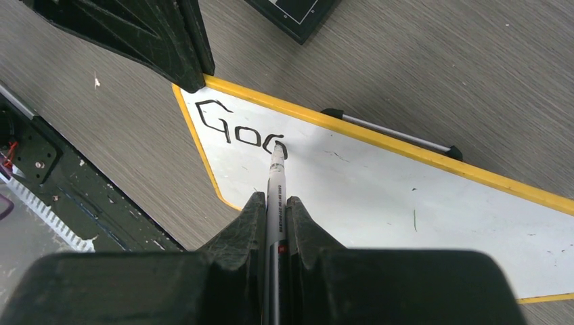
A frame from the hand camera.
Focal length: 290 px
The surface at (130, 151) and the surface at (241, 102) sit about 29.5 cm from each other.
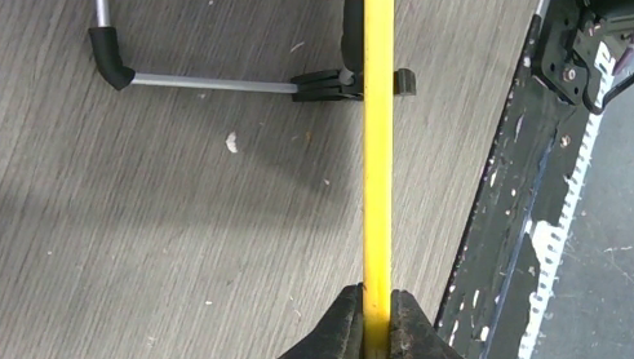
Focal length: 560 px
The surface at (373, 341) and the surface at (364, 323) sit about 1.3 cm from each other.
